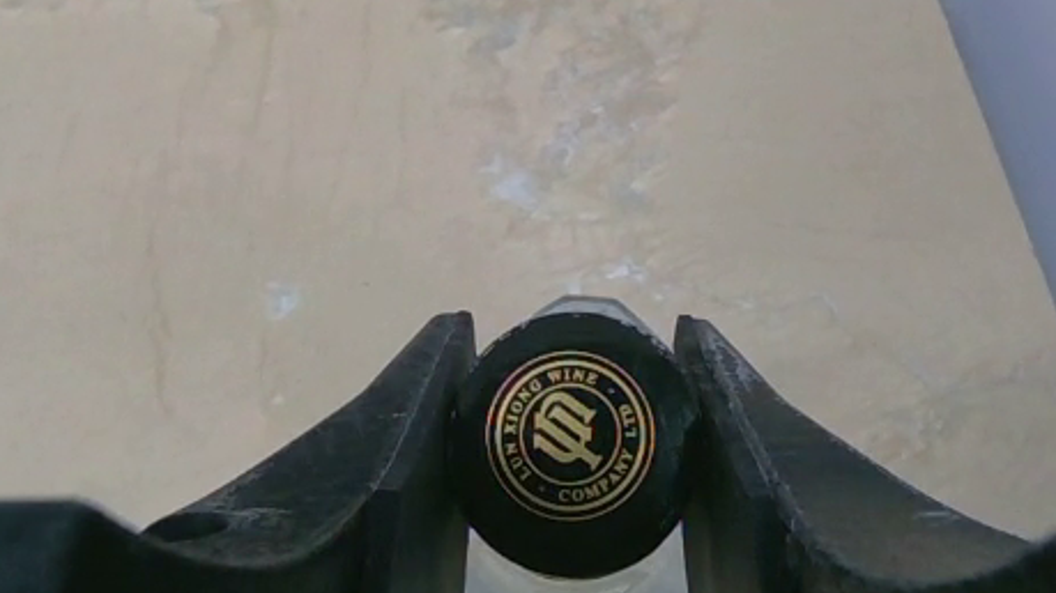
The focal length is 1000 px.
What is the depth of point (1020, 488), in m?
0.427
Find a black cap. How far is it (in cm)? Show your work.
Pixel: (571, 424)
Endpoints: (452, 420), (684, 456)
Apparent span = √((684 − 452)² + (456 − 420)²) = 235 px
True span ≈ 2.5 cm
Distance from the camera = focal length × true span / apparent span = 1000 × 2.5 / 235 = 10.6 cm
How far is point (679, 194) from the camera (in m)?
0.453
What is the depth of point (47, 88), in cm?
43.6
